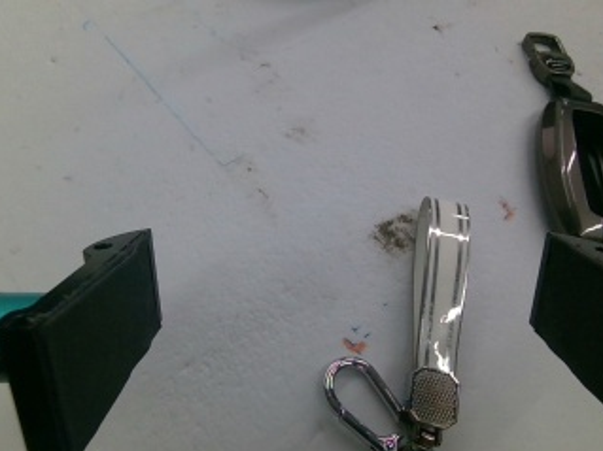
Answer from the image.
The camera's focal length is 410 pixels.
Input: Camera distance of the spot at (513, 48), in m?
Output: 0.252 metres.
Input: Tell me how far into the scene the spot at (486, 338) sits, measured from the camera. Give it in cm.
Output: Around 16.0 centimetres.
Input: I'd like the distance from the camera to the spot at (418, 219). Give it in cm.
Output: It's 17.9 centimetres away.
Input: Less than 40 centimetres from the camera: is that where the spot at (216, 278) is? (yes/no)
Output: yes
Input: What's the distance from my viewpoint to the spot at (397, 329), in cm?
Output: 16.1 centimetres, roughly.
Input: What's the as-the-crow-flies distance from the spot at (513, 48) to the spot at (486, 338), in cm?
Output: Roughly 19.0 centimetres in a straight line.
